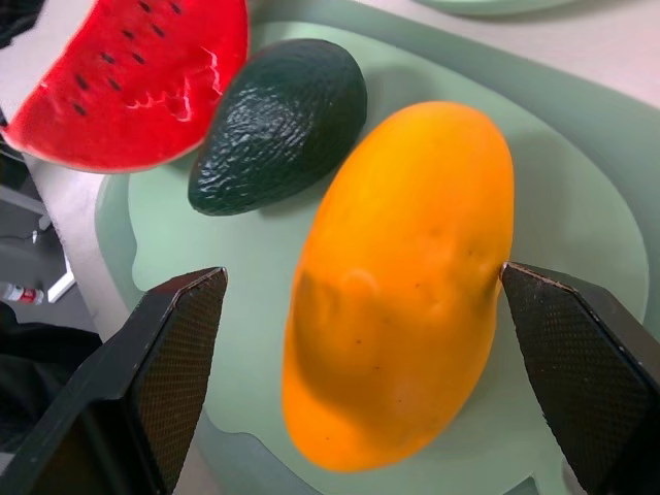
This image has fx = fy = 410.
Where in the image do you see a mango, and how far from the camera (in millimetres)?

[402, 279], 91 millimeters

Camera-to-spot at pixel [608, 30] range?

152 millimeters.

